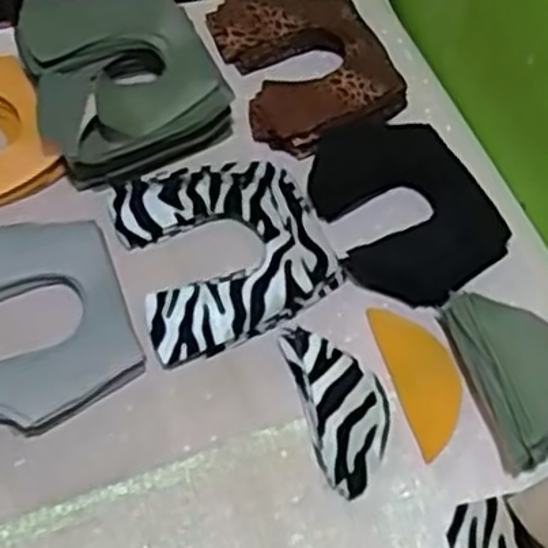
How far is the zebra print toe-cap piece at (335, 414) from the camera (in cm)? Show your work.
Edges: (300, 327), (356, 499)
Real span ~ 12.2 cm
Span in pixels = sqrt((356 - 300)**2 + (499 - 327)**2) = 181 px
Focal length ~ 890 px
Distance from the camera = focal length * real span / span in pixels = 890 * 12.2 / 181 = 60.0 cm
